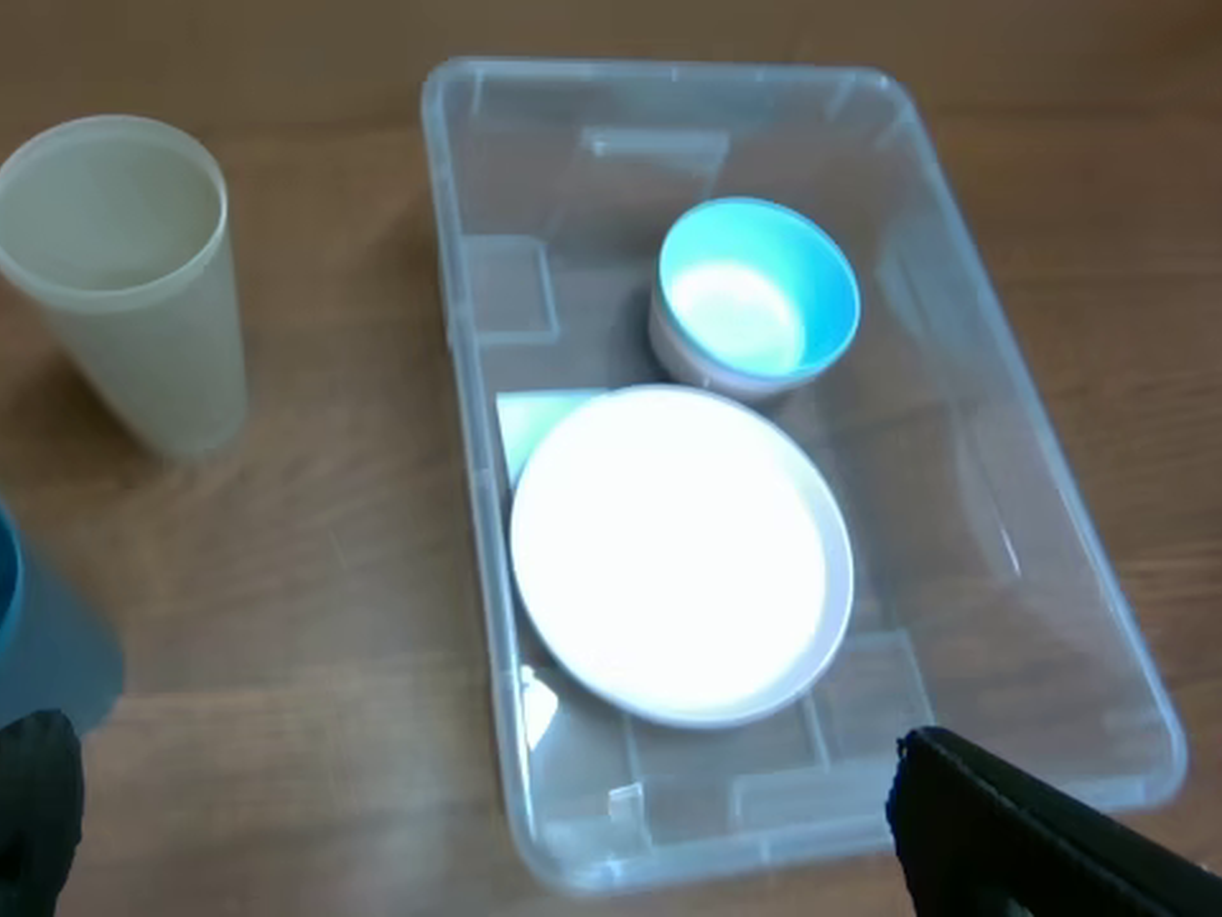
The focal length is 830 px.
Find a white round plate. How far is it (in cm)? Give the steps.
Location: (678, 526)
Edges: (553, 429), (809, 684)
Apparent span = sqrt((809 - 553)^2 + (684 - 429)^2) = 361 px
Real span ≈ 18.7 cm
Distance = focal length * real span / apparent span = 830 * 18.7 / 361 = 43.0 cm
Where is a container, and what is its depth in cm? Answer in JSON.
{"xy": [581, 151], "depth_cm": 47.3}
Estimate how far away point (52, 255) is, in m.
0.352
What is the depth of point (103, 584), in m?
0.426
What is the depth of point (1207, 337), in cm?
60.3
